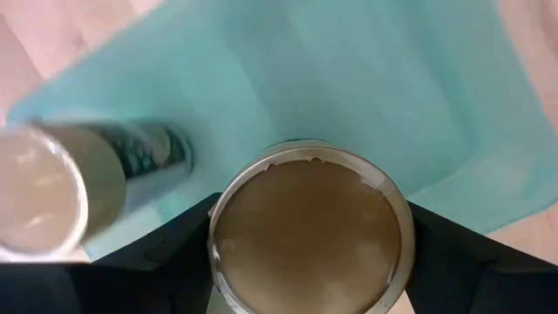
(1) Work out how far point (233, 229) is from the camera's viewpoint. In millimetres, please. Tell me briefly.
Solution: Point (233, 229) lies at roughly 82mm from the camera.
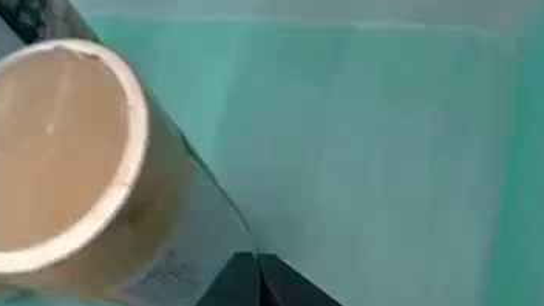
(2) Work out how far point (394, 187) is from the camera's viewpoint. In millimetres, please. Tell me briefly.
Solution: Point (394, 187) lies at roughly 203mm from the camera.
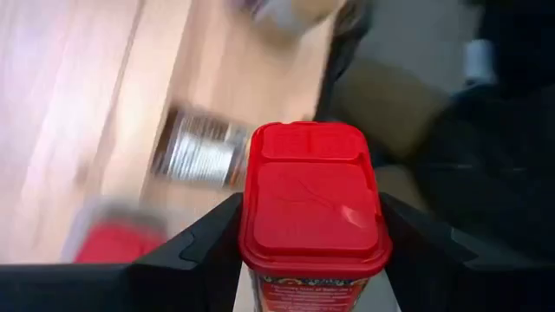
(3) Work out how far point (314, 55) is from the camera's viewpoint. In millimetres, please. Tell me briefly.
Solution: Point (314, 55) lies at roughly 381mm from the camera.
